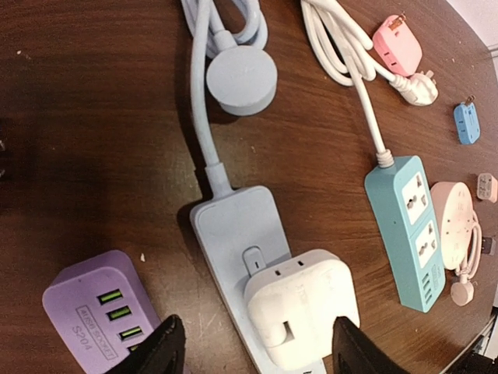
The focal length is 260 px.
(1) If the camera image is displayed rotated a half-turn, which side, right or left, would the pale blue power strip at (398, 192) be on relative to the white folding adapter at (296, 298)?
Solution: left
(2) From the camera's view, is the claim 'the white folding adapter at (296, 298) is not right of the pale blue power strip at (398, 192)' mistaken?
Solution: no
(3) If a flash went off at the camera, which object would its light reach first, the pale blue power strip at (398, 192) or the white folding adapter at (296, 298)?
Solution: the white folding adapter
